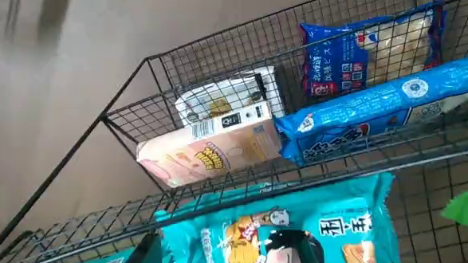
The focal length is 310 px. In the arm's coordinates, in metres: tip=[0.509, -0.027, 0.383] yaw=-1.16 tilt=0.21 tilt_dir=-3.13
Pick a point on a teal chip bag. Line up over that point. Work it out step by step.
Teal chip bag: at (268, 251)
Where the gripper would land: (228, 244)
Error right in the picture ≈ 0.021 m
Error up in the picture ≈ -0.002 m
Picture right, in the arm's axes = (cos(yaw), sin(yaw)) = (cos(-1.16), sin(-1.16)) = (0.399, -0.917)
Picture up, in the arm's axes = (-sin(yaw), cos(yaw)) = (0.917, 0.399)
Move = error right * picture right + error up * picture up = 0.021 * (0.399, -0.917) + (-0.002) * (0.917, 0.399) = (0.007, -0.020) m
New position = tip + move = (0.509, -0.027) + (0.007, -0.020) = (0.516, -0.047) m
Length of the move = sqrt(0.007^2 + (-0.020)^2) = 0.021 m
Lined up before moving (within 0.02 m)? 0.021 >= 0.02, so no
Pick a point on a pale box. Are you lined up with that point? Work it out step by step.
Pale box: at (213, 147)
Where the gripper would land: (228, 244)
Error right in the picture ≈ -0.041 m
Error up in the picture ≈ -0.014 m, after correcting for the viewing angle (in raw pixels, the point is above the landing spot)
Picture right, in the arm's axes = (cos(yaw), sin(yaw)) = (cos(-1.16), sin(-1.16)) = (0.399, -0.917)
Picture up, in the arm's axes = (-sin(yaw), cos(yaw)) = (0.917, 0.399)
Move = error right * picture right + error up * picture up = -0.041 * (0.399, -0.917) + (-0.014) * (0.917, 0.399) = (-0.029, 0.032) m
New position = tip + move = (0.509, -0.027) + (-0.029, 0.032) = (0.480, 0.005) m
Length of the move = sqrt((-0.029)^2 + 0.032^2) = 0.043 m
Lined up (within 0.02 m)? 0.043 >= 0.02, so no
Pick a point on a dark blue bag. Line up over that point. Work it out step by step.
Dark blue bag: at (340, 60)
Where the gripper would land: (228, 244)
Error right in the picture ≈ 0.113 m
Error up in the picture ≈ 0.069 m
Picture right, in the arm's axes = (cos(yaw), sin(yaw)) = (cos(-1.16), sin(-1.16)) = (0.399, -0.917)
Picture up, in the arm's axes = (-sin(yaw), cos(yaw)) = (0.917, 0.399)
Move = error right * picture right + error up * picture up = 0.113 * (0.399, -0.917) + 0.069 * (0.917, 0.399) = (0.108, -0.076) m
New position = tip + move = (0.509, -0.027) + (0.108, -0.076) = (0.617, -0.103) m
Length of the move = sqrt(0.108^2 + (-0.076)^2) = 0.132 m
Lined up before moving (within 0.02 m)? 0.132 >= 0.02, so no
